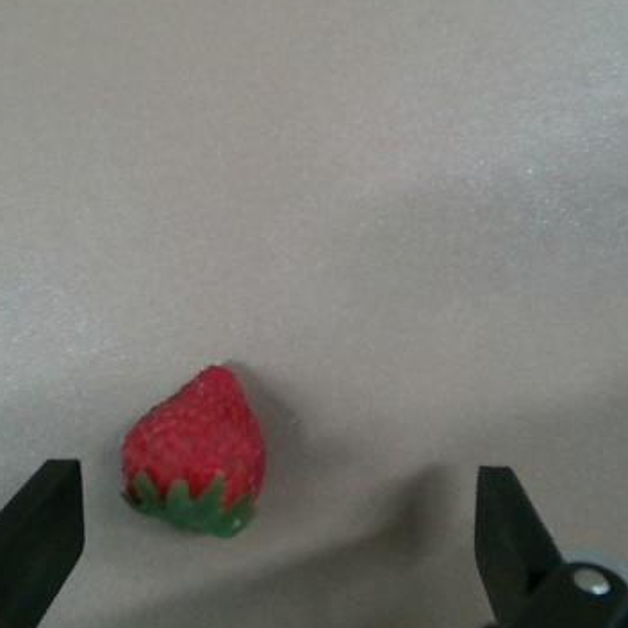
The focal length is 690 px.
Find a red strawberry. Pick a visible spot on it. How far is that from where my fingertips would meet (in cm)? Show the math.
Where the fingertips would meet: pixel (279, 506), depth ≈ 16.4 cm
Red strawberry: pixel (197, 450), depth ≈ 14.2 cm
Ahead = object depth - fingertip depth = 14.2 - 16.4 = -2.2 cm
Right of the fingertips ≈ -1.6 cm
Down from the fingertips ≈ -2.0 cm
Total distance = sqrt(ahead^2 + right^2 + down^2) = sqrt((-2.2)^2 + (-1.6)^2 + (-2.0)^2) = 3.4 cm
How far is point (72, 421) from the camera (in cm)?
16.8
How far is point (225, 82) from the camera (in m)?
0.175
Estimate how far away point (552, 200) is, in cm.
17.1
